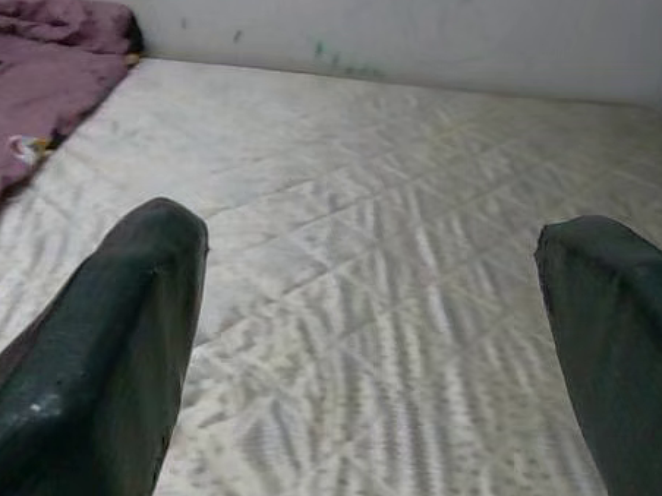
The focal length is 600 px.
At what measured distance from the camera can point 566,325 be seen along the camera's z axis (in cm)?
9.6

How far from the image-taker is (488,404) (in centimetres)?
60.4

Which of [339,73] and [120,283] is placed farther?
[339,73]

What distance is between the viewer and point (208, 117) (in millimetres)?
1069

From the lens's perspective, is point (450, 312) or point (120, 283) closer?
point (120, 283)

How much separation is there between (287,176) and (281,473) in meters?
0.511

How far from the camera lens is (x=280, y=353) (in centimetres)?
62.7

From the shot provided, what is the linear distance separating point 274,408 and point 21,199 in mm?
479

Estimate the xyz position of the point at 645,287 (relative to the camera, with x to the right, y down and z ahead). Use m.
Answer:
(0.038, 0.005, 0.073)

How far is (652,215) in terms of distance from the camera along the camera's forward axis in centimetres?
97.0

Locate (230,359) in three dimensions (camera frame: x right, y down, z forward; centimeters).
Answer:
(-10.2, 11.2, 61.2)

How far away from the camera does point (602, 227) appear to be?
0.303ft

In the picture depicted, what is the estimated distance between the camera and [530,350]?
26.67 inches

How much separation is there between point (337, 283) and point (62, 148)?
1.664 feet

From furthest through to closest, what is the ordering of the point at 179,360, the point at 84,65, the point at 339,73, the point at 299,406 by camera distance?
the point at 339,73, the point at 84,65, the point at 299,406, the point at 179,360

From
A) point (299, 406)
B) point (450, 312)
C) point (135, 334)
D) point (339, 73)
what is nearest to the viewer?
point (135, 334)

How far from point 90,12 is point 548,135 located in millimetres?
954

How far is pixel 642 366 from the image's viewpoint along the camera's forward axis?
0.237ft

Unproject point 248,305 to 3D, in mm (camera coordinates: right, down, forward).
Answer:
(-94, 64, 681)

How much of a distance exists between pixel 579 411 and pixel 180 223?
6.7 cm

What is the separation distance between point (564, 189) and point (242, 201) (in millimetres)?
545

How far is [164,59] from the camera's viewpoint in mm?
1290
